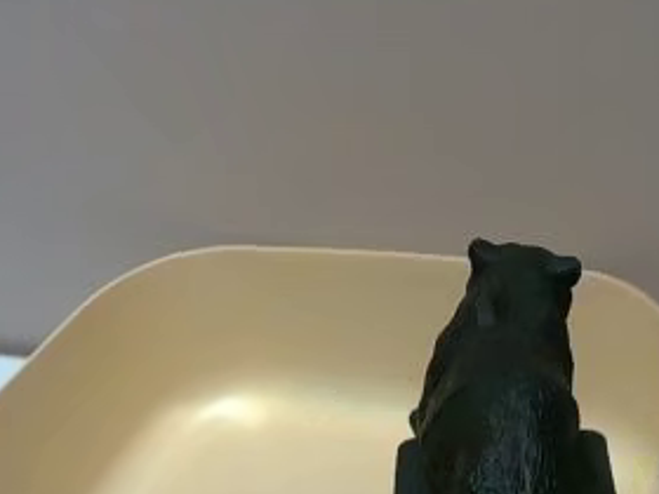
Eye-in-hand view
Camera-wise, the spot at pixel (413, 50) or the black panther toy @ (495, 396), which is closer?
=> black panther toy @ (495, 396)
How much further from the lens than the spot at pixel (177, 78) is the spot at pixel (20, 187), in centimetres?
=> 7.7
What is the depth value of the spot at pixel (481, 59), in centimetres?
=> 30.2
Do you think the spot at pixel (144, 259) or the spot at pixel (130, 10) is closer to the camera?
=> spot at pixel (130, 10)
How far back from the lens is the spot at pixel (580, 217), in centimetres?
=> 32.8
How far from the black panther toy @ (495, 396) is the spot at pixel (144, 259), in centimetres?
=> 30.2
What's the straight distance from the spot at pixel (130, 10) over to the spot at pixel (413, 50), in centimetres?
=> 10.5
